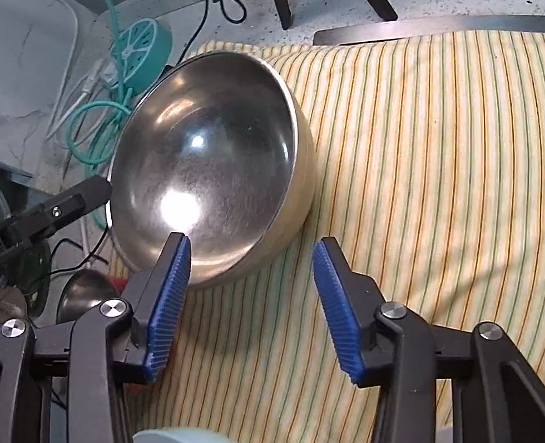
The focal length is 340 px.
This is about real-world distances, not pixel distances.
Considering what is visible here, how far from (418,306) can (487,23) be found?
22.0 centimetres

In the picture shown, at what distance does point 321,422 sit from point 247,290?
0.105 metres

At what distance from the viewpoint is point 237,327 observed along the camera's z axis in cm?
23.2

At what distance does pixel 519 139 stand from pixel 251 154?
16.8 cm

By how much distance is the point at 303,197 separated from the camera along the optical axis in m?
0.167

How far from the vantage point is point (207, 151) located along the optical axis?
0.228m

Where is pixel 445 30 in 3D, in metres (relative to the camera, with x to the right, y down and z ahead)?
(0.143, -0.144, 0.218)

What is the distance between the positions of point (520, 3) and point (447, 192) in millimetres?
194

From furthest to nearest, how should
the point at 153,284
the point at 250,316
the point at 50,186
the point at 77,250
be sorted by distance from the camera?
1. the point at 50,186
2. the point at 77,250
3. the point at 250,316
4. the point at 153,284

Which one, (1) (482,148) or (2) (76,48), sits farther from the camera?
(2) (76,48)

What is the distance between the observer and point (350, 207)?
0.207m

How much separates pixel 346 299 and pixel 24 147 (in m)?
0.506

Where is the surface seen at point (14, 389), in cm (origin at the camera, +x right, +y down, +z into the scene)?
(-4.8, 3.6, 4.7)

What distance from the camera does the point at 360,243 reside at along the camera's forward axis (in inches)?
7.90

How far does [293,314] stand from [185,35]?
0.360m

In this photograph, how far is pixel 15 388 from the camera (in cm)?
4.7

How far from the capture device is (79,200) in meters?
0.181

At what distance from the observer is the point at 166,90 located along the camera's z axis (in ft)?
0.703

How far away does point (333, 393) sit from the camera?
190mm

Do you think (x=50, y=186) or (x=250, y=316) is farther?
(x=50, y=186)

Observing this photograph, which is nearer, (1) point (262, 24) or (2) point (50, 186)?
(1) point (262, 24)

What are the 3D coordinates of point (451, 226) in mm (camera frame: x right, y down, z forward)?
(101, 7, 176)

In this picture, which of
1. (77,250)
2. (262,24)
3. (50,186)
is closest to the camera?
(262,24)
